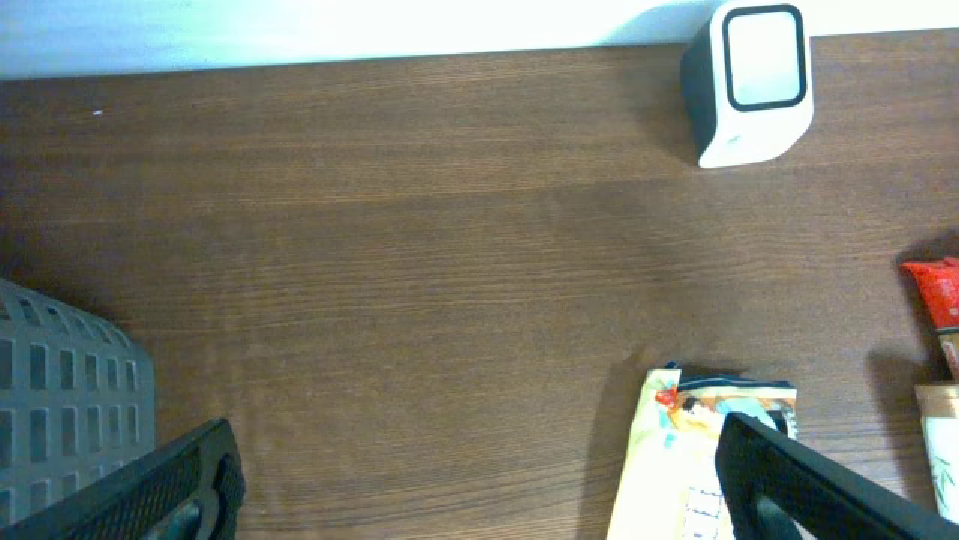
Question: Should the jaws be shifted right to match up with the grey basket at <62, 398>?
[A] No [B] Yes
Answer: A

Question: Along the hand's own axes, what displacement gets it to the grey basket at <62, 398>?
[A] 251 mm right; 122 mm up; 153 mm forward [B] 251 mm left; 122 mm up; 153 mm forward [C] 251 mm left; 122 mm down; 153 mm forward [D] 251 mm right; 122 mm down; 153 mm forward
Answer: C

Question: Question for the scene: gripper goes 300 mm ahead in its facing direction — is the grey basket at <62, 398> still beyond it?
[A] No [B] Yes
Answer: A

